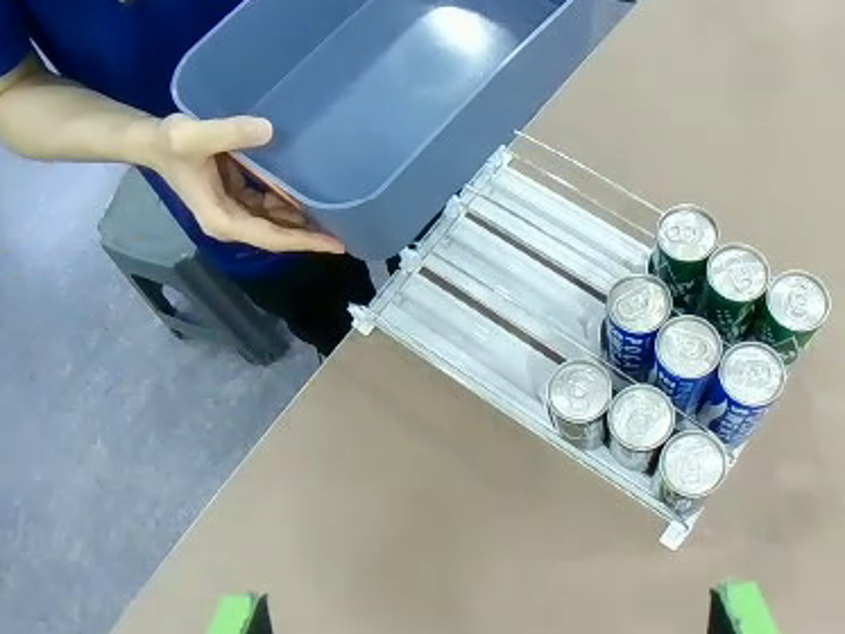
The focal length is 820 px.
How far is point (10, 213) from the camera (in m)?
2.047
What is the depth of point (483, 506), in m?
0.735
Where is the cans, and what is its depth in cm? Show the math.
Pixel: (687, 361)
Endpoints: (653, 368), (716, 365)
Apparent span = √((716 - 653)² + (368 - 365)²) = 63 px
Physical span ≈ 4.9 cm
Depth = focal length × physical span / apparent span = 820 × 4.9 / 63 = 63.8 cm
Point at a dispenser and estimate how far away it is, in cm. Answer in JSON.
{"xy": [494, 275], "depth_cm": 80.3}
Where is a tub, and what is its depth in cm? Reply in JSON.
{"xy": [388, 39], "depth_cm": 62.8}
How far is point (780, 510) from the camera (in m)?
0.699
